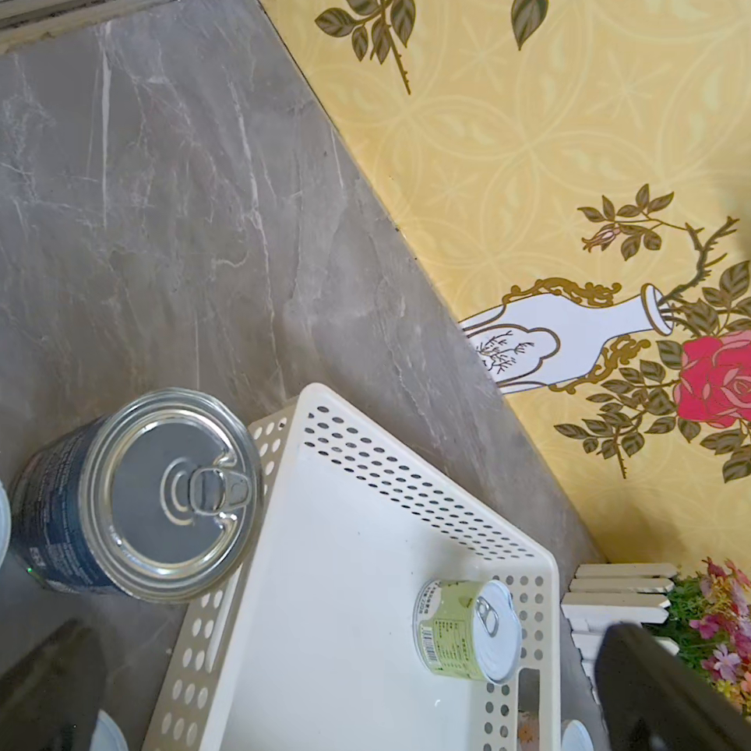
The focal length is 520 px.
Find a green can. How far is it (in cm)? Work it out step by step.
Position in the image: (470, 630)
Opposite edges: (414, 631), (522, 631)
Size in pixels = 522 - 414 = 108 px
Real size ~ 9.7 cm
Distance = focal length * real size / size in pixels = 520 * 9.7 / 108 = 46.7 cm
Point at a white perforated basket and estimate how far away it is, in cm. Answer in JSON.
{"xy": [308, 731], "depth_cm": 36.4}
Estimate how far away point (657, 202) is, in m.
0.505
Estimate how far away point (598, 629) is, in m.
0.637
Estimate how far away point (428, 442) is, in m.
0.549
